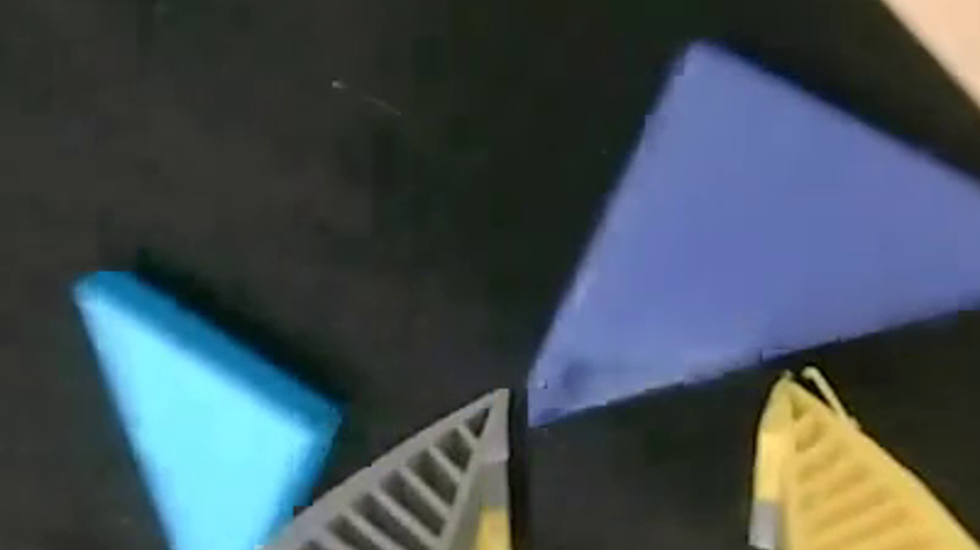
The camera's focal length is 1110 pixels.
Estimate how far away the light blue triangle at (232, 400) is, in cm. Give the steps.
Physical size ≈ 2.3 cm
Edges: (128, 441), (312, 370)
Size in the image = √((312 − 128)² + (441 − 370)²) = 197 px
Distance from the camera = focal length × physical size ÷ size in the image = 1110 × 2.3 ÷ 197 = 13.0 cm
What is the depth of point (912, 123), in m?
0.119
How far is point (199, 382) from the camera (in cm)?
13.2
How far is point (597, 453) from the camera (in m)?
0.134
